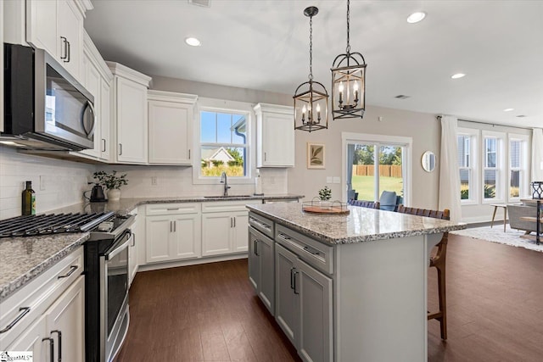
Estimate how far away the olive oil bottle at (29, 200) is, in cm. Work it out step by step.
Edge pixels: (28, 180), (28, 215)
Actual size ≈ 25.2 cm
Size in the image = 215 − 180 = 35 px
Focal length ≈ 260 px
Distance = focal length × actual size / size in the image = 260 × 25.2 / 35 = 187.2 cm
